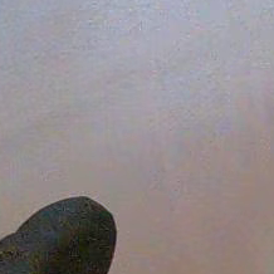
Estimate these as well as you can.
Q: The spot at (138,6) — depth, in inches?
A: ~10.6 inches
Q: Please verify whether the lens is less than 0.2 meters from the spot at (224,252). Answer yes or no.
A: no
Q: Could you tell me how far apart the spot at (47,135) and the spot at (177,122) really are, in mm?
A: ~81 millimeters
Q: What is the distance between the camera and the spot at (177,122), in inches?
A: ~12.7 inches
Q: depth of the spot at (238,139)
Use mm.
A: ~358 millimeters
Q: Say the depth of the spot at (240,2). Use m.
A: ~0.293 meters
